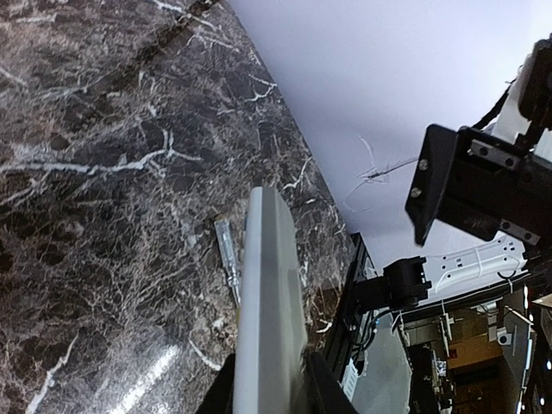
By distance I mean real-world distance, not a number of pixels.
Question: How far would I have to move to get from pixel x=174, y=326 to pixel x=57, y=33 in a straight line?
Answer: 28.3 centimetres

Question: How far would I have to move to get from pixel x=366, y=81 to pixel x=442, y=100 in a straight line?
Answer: 17.8 centimetres

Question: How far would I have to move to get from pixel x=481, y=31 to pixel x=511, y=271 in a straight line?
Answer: 50.1 centimetres

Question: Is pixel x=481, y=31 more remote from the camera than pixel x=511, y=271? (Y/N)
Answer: Y

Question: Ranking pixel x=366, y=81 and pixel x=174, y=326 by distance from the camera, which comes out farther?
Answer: pixel x=366, y=81

